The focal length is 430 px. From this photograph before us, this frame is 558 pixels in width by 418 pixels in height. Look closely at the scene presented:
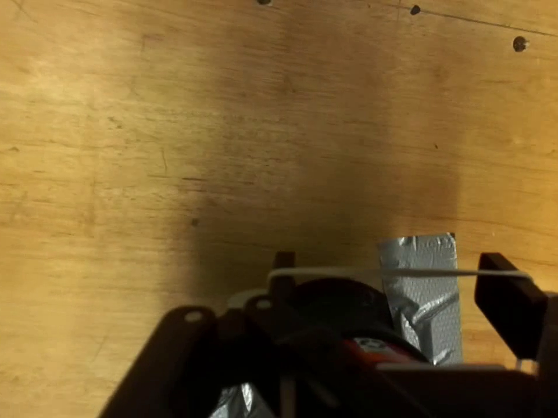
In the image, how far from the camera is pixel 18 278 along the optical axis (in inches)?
9.29

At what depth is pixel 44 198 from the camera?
0.24 m

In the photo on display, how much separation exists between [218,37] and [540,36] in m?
0.20

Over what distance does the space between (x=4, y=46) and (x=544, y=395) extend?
0.27 meters

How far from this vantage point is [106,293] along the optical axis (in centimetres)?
24.0

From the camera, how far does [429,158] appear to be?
0.825 feet

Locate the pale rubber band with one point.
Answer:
[343,271]

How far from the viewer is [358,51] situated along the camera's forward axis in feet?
0.81

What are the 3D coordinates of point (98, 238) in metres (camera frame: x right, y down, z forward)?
(-0.097, 0.016, 0.239)

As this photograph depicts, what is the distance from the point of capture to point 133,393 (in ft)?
0.28

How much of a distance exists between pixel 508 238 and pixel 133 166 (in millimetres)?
227

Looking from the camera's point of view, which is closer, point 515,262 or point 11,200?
point 11,200

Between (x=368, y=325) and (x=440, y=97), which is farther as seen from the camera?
(x=440, y=97)

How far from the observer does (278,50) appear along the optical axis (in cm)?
24.3

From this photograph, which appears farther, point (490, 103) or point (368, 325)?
point (490, 103)

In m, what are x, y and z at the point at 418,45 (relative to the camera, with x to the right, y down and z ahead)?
(0.083, -0.098, 0.249)

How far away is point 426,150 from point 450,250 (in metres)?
0.06

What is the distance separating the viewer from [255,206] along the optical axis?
244mm
